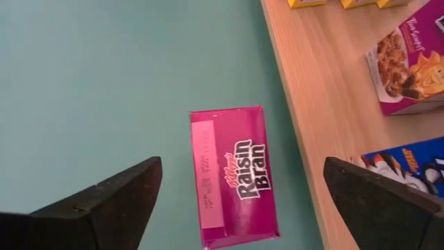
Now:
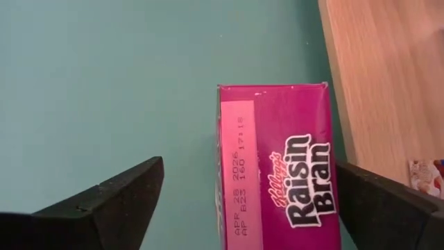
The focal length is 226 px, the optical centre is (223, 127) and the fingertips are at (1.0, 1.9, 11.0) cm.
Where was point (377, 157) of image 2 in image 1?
[323, 156]
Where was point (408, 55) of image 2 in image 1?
[341, 76]
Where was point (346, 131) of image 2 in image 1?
[298, 135]
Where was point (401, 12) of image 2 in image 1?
[333, 44]
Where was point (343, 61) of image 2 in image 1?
[292, 83]
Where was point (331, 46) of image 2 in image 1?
[283, 73]
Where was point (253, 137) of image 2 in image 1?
[214, 144]
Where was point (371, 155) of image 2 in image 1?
[318, 155]
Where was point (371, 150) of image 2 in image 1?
[318, 150]
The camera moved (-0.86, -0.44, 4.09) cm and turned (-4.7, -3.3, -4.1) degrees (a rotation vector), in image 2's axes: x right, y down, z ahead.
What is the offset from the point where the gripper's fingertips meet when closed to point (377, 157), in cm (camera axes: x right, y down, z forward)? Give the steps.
Same point in image 1: (323, 156)
Lens distortion: small
Corrected for the turn = (323, 156) rotated by (4.7, 3.3, 4.1) degrees = (336, 146)
Shift in x = 336 - 377 = -41 px
Pixels from centre = 336 - 223 = 113 px
Depth = (focal length · move right - pixels from centre · move ahead) / shift = (226 · (-0.86) - 113 · 4.09) / (-41) = (-194.36 - 462.17) / (-41) = -656.53 / (-41) = 16.0 cm
Right of the camera ≈ 11.1 cm
Down from the camera ≈ 2.2 cm
Offset = (right, down, depth) - fingertips = (11.1, 2.2, 16.0) - (1.0, 1.9, 11.0) = (10.1, 0.3, 5.0) cm
Would closing now pinch that exact spot? no
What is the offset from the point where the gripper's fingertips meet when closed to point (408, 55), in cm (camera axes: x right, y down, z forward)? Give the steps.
Same point in image 1: (341, 76)
Lens distortion: small
Corrected for the turn = (341, 76) rotated by (4.7, 3.3, 4.1) degrees = (365, 64)
Shift in x = 365 - 408 = -43 px
Pixels from centre = 365 - 223 = 142 px
Depth = (focal length · move right - pixels from centre · move ahead) / shift = (226 · (-0.86) - 142 · 4.09) / (-43) = (-194.36 - 580.78) / (-43) = -775.14 / (-43) = 18.0 cm
Right of the camera ≈ 15.0 cm
Down from the camera ≈ -5.9 cm
Offset = (right, down, depth) - fingertips = (15.0, -5.9, 18.0) - (1.0, 1.9, 11.0) = (14.0, -7.8, 7.0) cm
Would closing now pinch that exact spot? no
